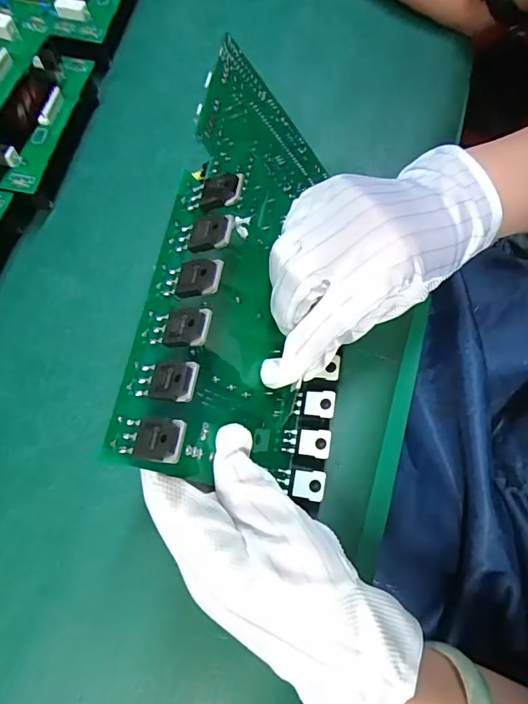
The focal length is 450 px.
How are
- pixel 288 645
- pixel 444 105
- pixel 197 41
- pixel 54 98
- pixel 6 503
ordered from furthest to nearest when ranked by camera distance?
pixel 444 105 → pixel 197 41 → pixel 54 98 → pixel 6 503 → pixel 288 645

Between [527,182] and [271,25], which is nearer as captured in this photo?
[527,182]

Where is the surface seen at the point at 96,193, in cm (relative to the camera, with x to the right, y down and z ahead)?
(-12.3, -11.6, 32.7)

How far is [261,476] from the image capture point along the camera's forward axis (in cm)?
21.3

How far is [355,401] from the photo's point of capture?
0.916 ft

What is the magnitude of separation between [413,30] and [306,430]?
0.382 metres

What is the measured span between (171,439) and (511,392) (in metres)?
0.341

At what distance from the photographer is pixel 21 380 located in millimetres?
279

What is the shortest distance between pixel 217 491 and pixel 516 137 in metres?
0.281

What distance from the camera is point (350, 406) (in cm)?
27.7

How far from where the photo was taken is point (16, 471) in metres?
0.256

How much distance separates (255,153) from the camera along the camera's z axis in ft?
0.838

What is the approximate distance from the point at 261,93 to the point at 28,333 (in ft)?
0.683

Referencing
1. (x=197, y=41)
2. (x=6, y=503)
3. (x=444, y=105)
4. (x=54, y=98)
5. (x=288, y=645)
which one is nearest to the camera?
(x=288, y=645)

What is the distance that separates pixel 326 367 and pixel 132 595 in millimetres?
164

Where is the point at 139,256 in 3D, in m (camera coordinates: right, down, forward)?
(-0.087, -0.067, 0.313)

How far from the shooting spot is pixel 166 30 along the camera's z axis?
1.256ft

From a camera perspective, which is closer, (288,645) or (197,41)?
(288,645)

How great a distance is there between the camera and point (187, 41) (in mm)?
383

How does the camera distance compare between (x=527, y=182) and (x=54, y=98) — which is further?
(x=54, y=98)

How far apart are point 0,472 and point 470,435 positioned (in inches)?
12.10

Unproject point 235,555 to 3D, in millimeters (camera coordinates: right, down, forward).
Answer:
(-12, 85, 186)

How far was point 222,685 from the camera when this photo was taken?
0.229 m
